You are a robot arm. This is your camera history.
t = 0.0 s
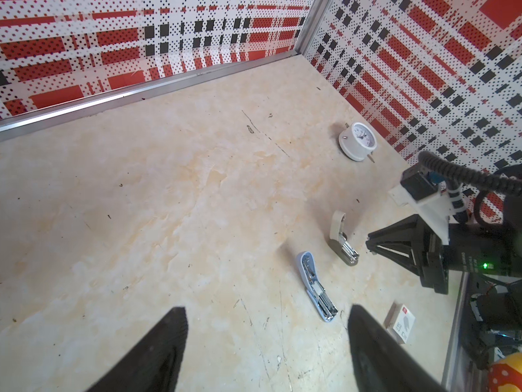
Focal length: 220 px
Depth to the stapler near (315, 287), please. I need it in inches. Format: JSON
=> {"answer_in": 13.9}
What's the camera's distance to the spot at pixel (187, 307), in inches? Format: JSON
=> {"answer_in": 11.7}
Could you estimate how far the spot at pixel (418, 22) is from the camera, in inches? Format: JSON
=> {"answer_in": 21.3}
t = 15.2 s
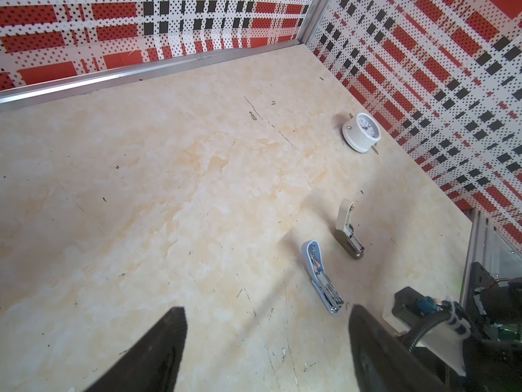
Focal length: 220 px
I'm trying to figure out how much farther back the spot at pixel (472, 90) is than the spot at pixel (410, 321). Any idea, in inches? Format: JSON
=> {"answer_in": 10.9}
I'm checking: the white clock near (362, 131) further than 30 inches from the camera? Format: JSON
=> {"answer": false}
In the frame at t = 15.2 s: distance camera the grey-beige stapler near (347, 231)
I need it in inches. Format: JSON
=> {"answer_in": 15.5}
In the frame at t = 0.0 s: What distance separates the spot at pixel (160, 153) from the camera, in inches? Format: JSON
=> {"answer_in": 15.1}
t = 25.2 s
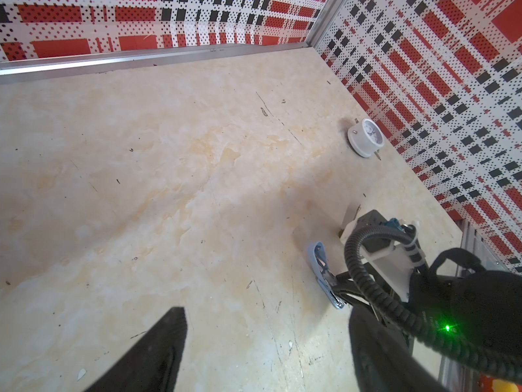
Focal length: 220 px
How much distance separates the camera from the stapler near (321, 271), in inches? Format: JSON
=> {"answer_in": 13.8}
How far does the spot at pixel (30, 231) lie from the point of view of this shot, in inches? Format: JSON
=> {"answer_in": 9.1}
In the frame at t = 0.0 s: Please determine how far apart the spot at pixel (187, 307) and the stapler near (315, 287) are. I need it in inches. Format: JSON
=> {"answer_in": 7.7}
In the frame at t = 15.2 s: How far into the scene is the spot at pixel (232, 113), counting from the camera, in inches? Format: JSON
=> {"answer_in": 17.5}
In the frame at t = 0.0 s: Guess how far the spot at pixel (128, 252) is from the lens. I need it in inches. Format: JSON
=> {"answer_in": 11.9}
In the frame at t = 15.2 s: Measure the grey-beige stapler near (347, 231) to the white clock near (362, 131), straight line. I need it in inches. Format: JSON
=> {"answer_in": 9.6}
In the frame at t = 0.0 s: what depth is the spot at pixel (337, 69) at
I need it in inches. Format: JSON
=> {"answer_in": 28.3}
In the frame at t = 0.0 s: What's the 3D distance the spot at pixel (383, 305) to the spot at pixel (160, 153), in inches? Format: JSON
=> {"answer_in": 18.5}
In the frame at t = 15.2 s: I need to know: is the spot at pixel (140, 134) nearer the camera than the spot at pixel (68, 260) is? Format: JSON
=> {"answer": false}
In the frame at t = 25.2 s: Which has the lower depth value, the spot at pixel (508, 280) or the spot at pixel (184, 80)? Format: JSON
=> {"answer": "spot at pixel (508, 280)"}
